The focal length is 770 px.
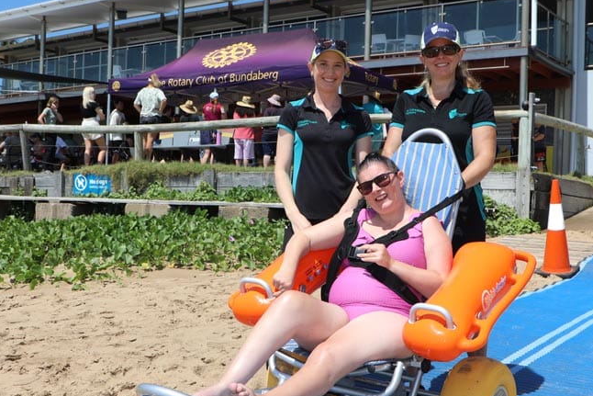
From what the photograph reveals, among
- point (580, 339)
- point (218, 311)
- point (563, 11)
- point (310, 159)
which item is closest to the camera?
point (310, 159)

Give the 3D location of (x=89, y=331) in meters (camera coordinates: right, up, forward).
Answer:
(-1.42, -0.92, 5.36)

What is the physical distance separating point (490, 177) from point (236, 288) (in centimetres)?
442

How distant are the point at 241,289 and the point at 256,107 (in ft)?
46.6

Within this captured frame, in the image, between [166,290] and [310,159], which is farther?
[166,290]

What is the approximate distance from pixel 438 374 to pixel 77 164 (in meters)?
10.7

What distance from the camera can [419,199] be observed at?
3.68 m

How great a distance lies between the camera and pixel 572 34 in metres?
18.7

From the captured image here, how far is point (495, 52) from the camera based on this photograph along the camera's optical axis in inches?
650

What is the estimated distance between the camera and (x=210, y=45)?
17100mm

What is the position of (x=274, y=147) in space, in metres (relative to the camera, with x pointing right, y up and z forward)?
(-0.32, 0.75, 11.54)

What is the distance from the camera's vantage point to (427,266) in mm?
3276

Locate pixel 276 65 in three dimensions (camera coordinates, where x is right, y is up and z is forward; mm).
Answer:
(-359, 2512, 14856)

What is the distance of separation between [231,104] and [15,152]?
192 inches

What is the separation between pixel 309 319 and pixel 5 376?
7.54ft

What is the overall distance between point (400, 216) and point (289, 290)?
68cm

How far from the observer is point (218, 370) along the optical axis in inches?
174

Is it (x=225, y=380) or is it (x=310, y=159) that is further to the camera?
(x=310, y=159)

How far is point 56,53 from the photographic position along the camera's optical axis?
105 ft

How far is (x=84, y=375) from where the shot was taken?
14.4 feet

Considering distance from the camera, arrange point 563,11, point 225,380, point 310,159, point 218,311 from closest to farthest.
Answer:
point 225,380, point 310,159, point 218,311, point 563,11

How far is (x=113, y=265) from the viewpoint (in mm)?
7720

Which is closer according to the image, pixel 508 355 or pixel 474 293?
pixel 474 293
